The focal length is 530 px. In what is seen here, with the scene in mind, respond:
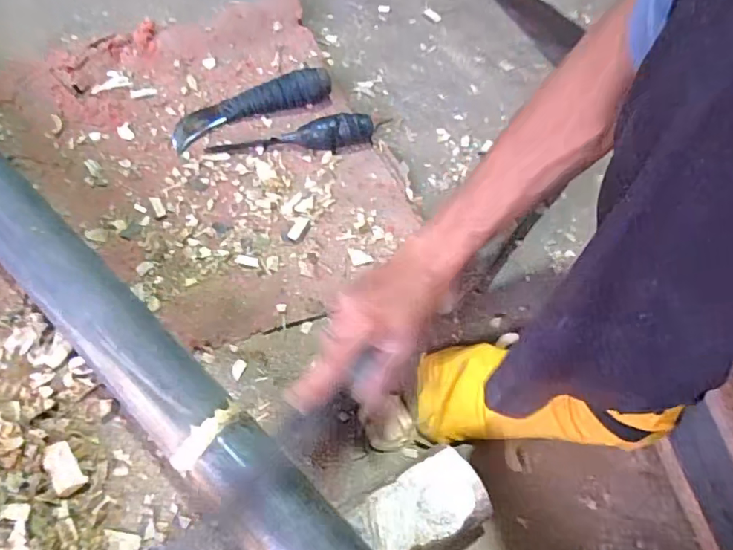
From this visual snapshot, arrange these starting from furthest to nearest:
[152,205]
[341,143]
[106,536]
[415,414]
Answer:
[341,143] > [152,205] > [415,414] > [106,536]

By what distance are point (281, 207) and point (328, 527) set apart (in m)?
0.34

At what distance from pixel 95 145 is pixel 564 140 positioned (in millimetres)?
507

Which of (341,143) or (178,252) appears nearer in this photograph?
(178,252)

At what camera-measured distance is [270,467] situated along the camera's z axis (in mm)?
374

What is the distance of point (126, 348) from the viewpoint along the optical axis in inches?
15.69

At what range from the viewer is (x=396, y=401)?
1.655 ft

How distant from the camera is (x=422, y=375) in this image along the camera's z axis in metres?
0.52

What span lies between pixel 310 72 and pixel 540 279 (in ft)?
1.18

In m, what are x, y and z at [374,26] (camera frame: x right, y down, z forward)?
(0.011, -0.350, 0.749)

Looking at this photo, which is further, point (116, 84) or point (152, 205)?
point (116, 84)

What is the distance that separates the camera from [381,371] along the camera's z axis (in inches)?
16.31

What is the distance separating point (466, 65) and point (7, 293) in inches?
24.60

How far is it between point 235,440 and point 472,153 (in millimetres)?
456

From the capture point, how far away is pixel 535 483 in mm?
498

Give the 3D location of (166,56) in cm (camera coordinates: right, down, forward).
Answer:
(-25.7, -28.1, 66.1)

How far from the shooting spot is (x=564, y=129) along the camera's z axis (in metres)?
0.38

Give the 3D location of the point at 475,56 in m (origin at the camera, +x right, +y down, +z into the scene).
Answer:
(0.148, -0.299, 0.742)

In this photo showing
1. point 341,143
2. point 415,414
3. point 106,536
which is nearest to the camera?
point 106,536

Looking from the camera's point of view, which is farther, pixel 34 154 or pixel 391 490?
pixel 34 154

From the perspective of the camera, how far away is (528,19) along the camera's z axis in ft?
2.55

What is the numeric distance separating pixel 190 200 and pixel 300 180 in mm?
128

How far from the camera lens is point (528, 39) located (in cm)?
75.7
